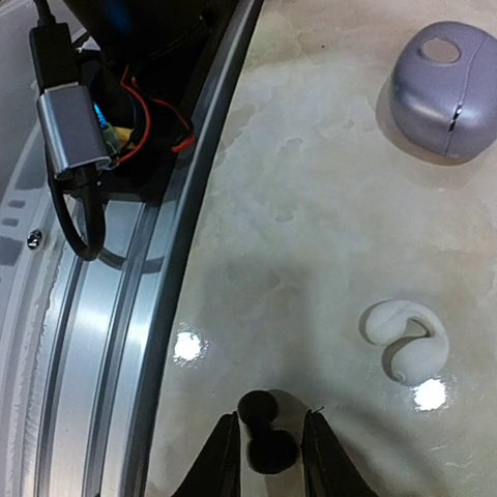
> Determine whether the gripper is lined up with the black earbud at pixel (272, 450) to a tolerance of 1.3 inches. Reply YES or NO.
YES
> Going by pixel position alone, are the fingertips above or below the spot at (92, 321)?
below
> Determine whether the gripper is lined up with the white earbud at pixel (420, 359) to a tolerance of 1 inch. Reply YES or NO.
NO
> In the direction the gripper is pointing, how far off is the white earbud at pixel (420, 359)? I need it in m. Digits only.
0.006
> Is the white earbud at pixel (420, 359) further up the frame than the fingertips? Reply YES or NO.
YES
